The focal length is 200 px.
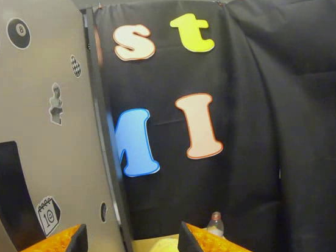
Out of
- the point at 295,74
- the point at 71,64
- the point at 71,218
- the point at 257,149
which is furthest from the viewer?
the point at 257,149

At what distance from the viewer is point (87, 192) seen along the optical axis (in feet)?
0.98

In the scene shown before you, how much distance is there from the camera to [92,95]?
0.40 m

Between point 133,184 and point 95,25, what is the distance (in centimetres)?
71.5

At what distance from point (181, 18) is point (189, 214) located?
1.13 m

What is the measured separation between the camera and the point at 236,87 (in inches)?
34.86

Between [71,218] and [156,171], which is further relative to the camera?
[156,171]

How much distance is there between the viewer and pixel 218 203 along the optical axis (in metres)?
0.89

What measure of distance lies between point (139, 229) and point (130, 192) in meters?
0.23

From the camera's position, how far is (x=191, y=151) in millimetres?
878

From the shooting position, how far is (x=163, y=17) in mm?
902

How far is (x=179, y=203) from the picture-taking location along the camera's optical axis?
866 millimetres

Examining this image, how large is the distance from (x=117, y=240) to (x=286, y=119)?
2.680ft

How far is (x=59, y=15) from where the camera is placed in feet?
0.91

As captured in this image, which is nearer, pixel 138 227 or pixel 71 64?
pixel 71 64

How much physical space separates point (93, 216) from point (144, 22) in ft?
3.25

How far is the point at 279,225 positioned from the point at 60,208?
1006mm

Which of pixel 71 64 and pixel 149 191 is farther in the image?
pixel 149 191

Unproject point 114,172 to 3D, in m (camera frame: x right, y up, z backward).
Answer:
(-0.115, -0.116, -0.408)

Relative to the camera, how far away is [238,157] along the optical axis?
878 mm

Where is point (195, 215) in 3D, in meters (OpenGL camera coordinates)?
(0.149, -0.491, -0.878)

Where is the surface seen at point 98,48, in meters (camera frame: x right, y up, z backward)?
(-0.157, 0.219, -0.428)

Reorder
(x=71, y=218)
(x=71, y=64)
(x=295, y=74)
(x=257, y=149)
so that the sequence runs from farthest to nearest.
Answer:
1. (x=257, y=149)
2. (x=295, y=74)
3. (x=71, y=64)
4. (x=71, y=218)
